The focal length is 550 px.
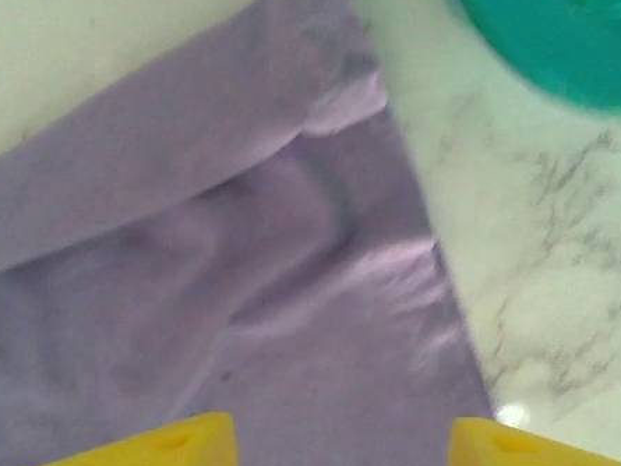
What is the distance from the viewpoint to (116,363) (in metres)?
0.19

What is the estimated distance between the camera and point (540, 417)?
196mm

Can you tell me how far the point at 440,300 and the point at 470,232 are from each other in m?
0.03

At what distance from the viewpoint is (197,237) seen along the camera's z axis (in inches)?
7.34

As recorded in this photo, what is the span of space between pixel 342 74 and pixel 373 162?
0.03 m

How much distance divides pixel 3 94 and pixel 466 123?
15.3 centimetres

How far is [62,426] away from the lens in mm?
190

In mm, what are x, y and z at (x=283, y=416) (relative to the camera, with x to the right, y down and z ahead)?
(-9, 64, 193)

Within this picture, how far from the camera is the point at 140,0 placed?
0.18m

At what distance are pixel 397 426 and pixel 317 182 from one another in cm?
9.1

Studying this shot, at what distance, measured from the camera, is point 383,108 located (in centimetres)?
18.5

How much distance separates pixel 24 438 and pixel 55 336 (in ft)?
0.12

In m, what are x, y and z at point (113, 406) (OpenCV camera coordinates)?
(-0.067, 0.059, 0.190)

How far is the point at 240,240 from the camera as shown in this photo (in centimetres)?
18.7

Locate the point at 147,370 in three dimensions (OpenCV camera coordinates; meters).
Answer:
(-0.055, 0.047, 0.190)

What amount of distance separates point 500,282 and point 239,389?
9.9 cm

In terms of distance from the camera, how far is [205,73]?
182 millimetres

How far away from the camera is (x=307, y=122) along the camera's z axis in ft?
0.60
